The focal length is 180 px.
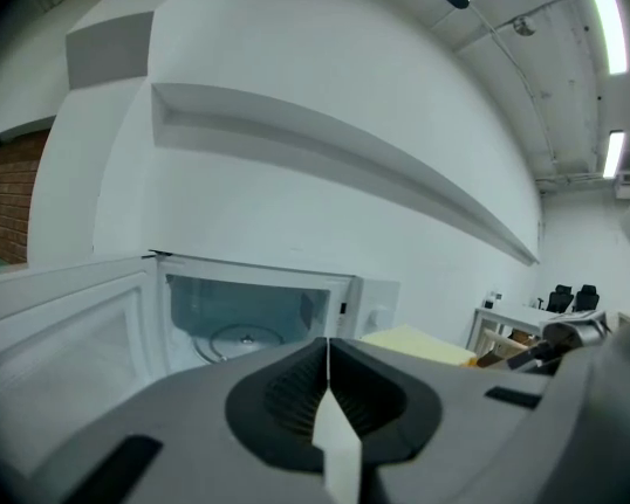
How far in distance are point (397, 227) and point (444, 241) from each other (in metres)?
0.404

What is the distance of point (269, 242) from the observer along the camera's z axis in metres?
0.608

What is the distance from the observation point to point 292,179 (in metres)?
0.619

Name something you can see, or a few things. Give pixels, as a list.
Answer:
- glass turntable (244, 333)

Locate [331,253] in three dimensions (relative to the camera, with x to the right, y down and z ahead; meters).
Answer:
(0.065, 0.005, 0.680)

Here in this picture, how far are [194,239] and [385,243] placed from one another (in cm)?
75.1

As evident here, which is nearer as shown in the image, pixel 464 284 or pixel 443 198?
pixel 443 198

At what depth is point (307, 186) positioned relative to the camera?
25.11 inches

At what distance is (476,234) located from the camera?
3.398 ft

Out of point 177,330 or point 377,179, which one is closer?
point 177,330

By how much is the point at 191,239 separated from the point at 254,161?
1.111 feet

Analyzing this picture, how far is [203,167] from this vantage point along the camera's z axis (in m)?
0.523

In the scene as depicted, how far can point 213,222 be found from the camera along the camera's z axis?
548 millimetres

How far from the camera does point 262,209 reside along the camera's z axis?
1.955 ft

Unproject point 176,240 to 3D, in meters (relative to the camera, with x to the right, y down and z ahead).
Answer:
(-0.459, -0.039, 0.511)

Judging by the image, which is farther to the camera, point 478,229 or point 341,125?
point 478,229

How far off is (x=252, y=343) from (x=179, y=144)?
2.242ft

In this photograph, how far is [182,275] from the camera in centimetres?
24.0
